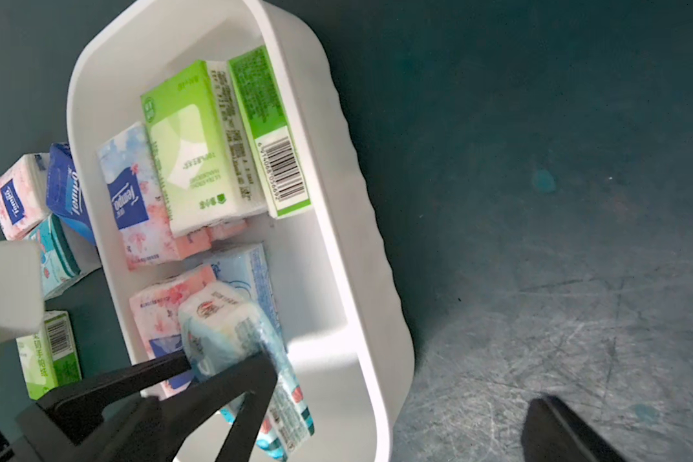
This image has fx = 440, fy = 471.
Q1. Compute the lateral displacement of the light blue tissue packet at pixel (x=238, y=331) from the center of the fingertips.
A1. Left by 4.8 centimeters.

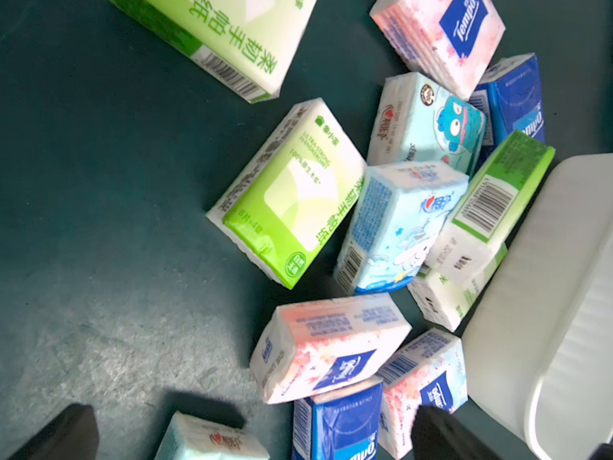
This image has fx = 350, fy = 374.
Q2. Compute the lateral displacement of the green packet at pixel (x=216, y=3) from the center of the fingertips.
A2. Left by 1.6 centimeters.

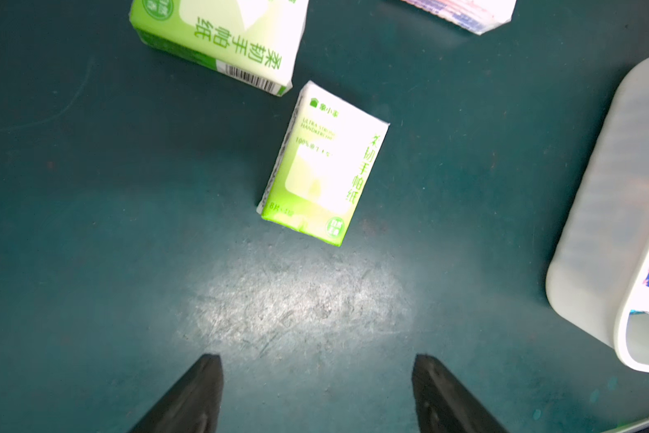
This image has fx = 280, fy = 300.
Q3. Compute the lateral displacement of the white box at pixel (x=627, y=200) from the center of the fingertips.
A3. Right by 22.2 centimeters.

